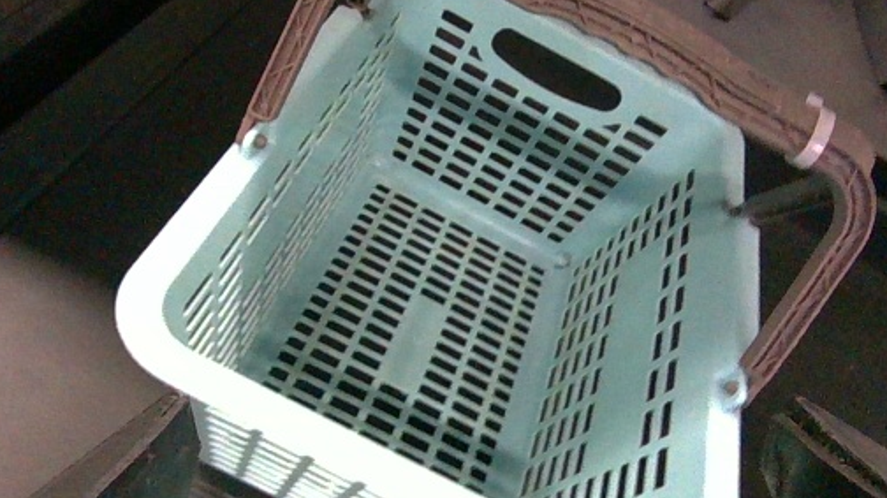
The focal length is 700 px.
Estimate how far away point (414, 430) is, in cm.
49.3
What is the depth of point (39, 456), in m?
0.402
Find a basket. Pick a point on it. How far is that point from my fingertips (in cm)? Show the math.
Where the fingertips would meet: pixel (474, 415), depth: about 10.2 cm
Basket: pixel (168, 315), depth: about 29.1 cm
Ahead = object depth - fingertip depth = 29.1 - 10.2 = 18.9 cm
Right of the fingertips: about -11.1 cm
Down from the fingertips: about -0.1 cm
Total distance = sqrt(ahead^2 + right^2 + down^2) = sqrt(18.9^2 + (-11.1)^2 + (-0.1)^2) = 21.9 cm
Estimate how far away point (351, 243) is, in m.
0.567
